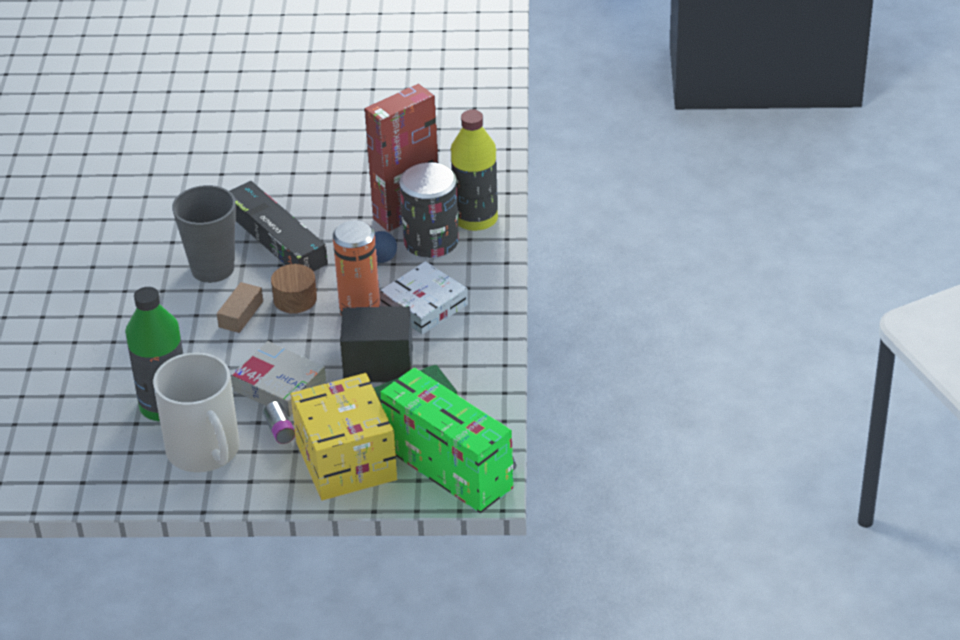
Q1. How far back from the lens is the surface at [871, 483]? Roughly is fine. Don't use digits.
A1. Twelve feet

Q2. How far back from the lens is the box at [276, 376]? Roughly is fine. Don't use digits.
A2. Nine feet

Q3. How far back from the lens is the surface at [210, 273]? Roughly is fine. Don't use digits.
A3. Nine feet

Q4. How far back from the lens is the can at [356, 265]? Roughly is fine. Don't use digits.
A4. Nine feet

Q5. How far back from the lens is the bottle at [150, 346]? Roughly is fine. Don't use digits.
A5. Eight feet

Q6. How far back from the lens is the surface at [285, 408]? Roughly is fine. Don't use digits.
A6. Nine feet

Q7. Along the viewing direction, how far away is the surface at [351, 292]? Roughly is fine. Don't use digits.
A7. Nine feet

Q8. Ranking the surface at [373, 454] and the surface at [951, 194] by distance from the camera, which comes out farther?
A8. The surface at [951, 194]

